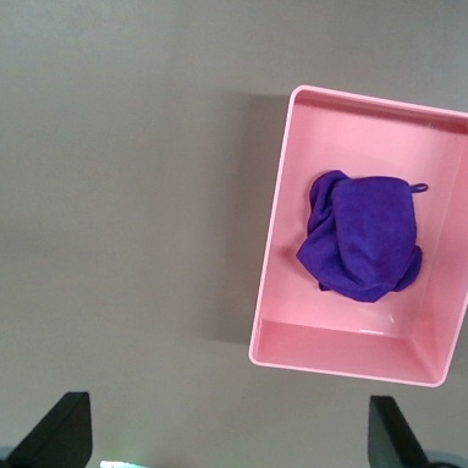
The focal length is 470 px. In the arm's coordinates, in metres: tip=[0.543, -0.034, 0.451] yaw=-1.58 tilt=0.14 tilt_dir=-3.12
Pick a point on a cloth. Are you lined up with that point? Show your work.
Cloth: at (367, 237)
Where the gripper would land: (252, 189)
Offset right in the image ~ 0.141 m
Offset up in the image ~ -0.055 m
Image right, in the arm's axes = (cos(yaw), sin(yaw)) = (cos(-1.58), sin(-1.58)) = (-0.009, -1.000)
Image up, in the arm's axes = (-sin(yaw), cos(yaw)) = (1.000, -0.009)
Move = offset right * image right + offset up * image up = 0.141 * (-0.009, -1.000) + (-0.055) * (1.000, -0.009) = (-0.056, -0.141) m
New position = tip + move = (0.543, -0.034) + (-0.056, -0.141) = (0.487, -0.175) m
Distance to move = sqrt((-0.056)**2 + (-0.141)**2) = 0.152 m
Lined up (within 0.02 m)? 0.152 >= 0.02, so no
